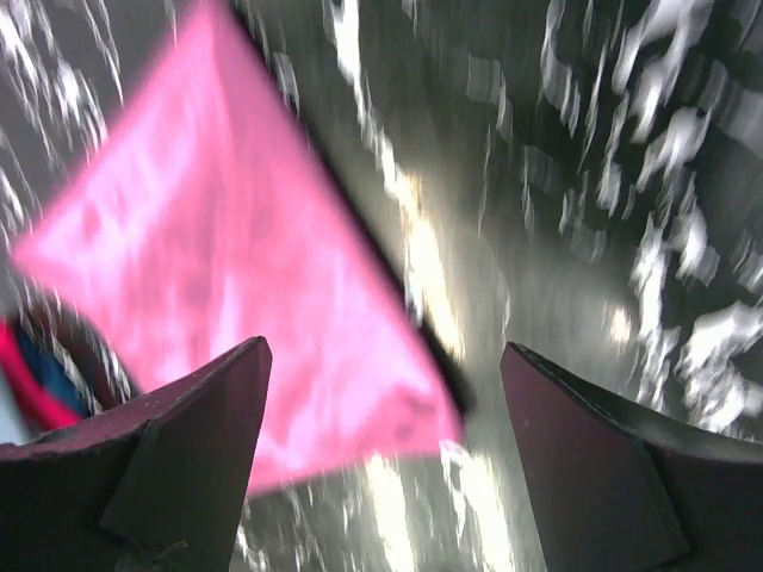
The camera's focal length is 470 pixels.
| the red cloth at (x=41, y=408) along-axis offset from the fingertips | 9.8 cm |
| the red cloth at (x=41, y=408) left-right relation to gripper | left |
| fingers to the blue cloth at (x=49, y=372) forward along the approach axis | 12.5 cm |
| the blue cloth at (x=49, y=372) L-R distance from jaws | left 29.2 cm |
